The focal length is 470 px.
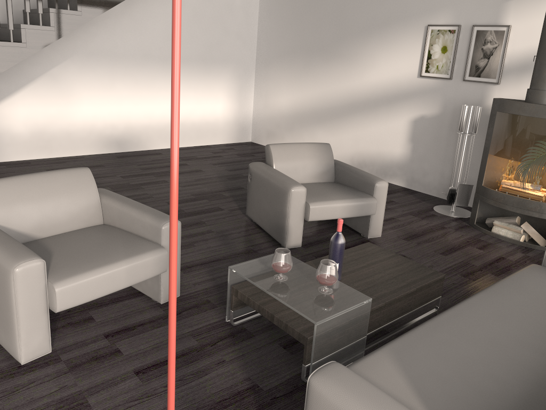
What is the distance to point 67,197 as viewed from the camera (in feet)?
9.29

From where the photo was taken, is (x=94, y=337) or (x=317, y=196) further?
(x=317, y=196)

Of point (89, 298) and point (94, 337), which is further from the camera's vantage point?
point (94, 337)

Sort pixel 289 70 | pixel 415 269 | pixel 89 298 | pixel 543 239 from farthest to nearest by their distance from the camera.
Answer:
pixel 289 70, pixel 543 239, pixel 415 269, pixel 89 298

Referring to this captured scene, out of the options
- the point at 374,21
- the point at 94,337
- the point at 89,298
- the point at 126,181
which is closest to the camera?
the point at 89,298

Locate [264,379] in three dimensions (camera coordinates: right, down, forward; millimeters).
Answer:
(-42, 916, 2250)

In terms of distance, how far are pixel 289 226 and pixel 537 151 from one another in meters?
2.04

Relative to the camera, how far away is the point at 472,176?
5213 millimetres

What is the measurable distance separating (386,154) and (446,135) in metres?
0.86

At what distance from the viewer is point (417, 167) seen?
225 inches

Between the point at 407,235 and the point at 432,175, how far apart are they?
1.58 meters

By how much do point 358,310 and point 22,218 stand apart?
1.89 meters

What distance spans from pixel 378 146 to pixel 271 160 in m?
2.40

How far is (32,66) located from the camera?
5.66 m

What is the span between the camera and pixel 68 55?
19.3 ft

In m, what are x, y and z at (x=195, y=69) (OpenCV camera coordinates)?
(-1.16, -1.76, 7.09)

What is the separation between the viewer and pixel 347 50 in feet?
20.7

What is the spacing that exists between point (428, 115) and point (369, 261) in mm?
3053

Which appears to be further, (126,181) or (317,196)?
(126,181)

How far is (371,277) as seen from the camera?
2.81 metres

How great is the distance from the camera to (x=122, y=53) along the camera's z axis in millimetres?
6325

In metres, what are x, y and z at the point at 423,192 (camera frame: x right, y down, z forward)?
(1.81, 0.08, 5.70)

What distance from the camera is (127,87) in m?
6.48
